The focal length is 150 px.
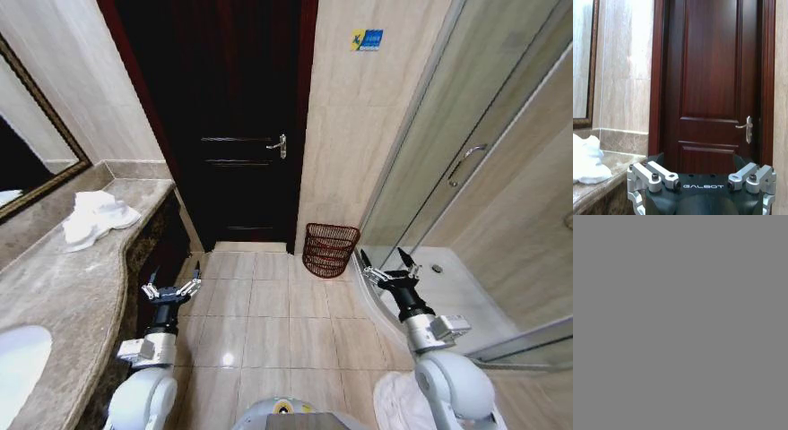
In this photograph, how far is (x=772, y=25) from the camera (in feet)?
2.953

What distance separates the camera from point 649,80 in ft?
3.495

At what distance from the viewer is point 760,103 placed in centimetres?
94.0

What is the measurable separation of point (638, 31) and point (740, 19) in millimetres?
752

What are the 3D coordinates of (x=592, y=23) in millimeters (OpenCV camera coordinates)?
(-585, -425, 1028)

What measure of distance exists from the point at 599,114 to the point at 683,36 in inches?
29.86

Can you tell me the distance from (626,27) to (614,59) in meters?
0.201

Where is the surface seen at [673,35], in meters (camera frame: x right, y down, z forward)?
(-0.051, -0.417, 1.139)

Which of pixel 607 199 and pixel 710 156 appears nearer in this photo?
pixel 607 199

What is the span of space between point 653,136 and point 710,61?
1.893 feet

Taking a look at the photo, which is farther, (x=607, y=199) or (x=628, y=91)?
(x=628, y=91)

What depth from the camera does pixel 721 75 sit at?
105.8 cm

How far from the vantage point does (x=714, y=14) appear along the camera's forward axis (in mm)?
1089

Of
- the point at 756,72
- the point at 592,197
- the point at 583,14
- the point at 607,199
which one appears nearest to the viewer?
the point at 592,197

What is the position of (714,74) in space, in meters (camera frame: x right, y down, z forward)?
(0.255, -0.183, 1.068)

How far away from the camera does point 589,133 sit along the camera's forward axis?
1004mm

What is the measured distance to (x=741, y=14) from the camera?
1048 mm

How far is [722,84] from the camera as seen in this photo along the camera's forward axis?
3.461 ft

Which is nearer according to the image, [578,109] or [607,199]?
[607,199]

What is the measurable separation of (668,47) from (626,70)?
333 millimetres

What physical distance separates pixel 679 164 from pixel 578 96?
0.846 metres

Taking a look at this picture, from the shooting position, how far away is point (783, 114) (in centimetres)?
87.8

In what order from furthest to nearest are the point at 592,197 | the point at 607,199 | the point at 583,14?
the point at 583,14 → the point at 607,199 → the point at 592,197
